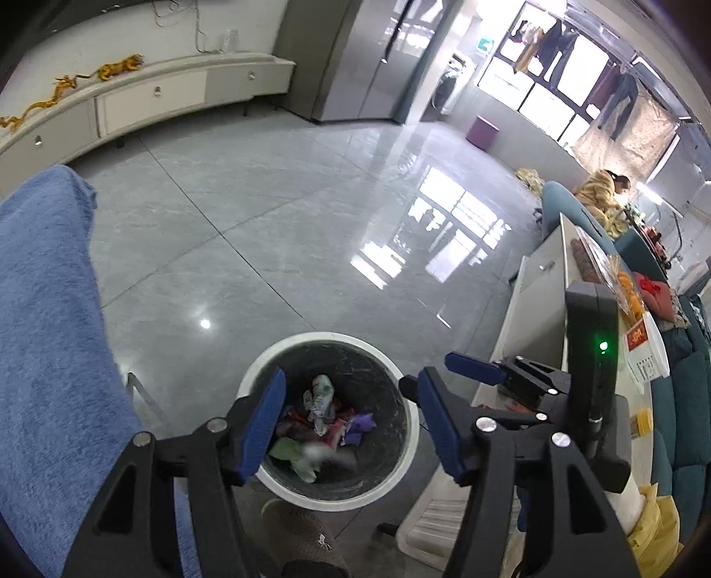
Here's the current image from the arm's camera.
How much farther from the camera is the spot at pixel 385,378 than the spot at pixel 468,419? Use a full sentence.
The spot at pixel 385,378 is farther from the camera than the spot at pixel 468,419 by 0.328 m.
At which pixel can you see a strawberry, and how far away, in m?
No strawberry in view, so I can't say.
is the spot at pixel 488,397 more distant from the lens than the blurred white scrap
Yep
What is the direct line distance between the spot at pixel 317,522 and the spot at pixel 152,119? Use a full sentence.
The distance separating the spot at pixel 317,522 and the spot at pixel 152,119 is roughly 1.681 m.
